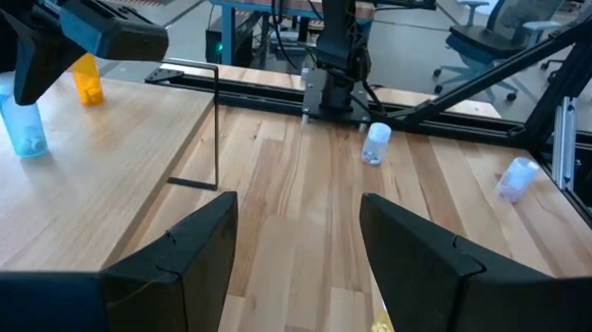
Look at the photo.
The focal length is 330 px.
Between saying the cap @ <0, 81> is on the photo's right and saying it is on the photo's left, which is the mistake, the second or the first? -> The first
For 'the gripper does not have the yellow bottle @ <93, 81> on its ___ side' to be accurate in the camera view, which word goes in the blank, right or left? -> Right
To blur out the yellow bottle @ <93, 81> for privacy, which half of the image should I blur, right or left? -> Left
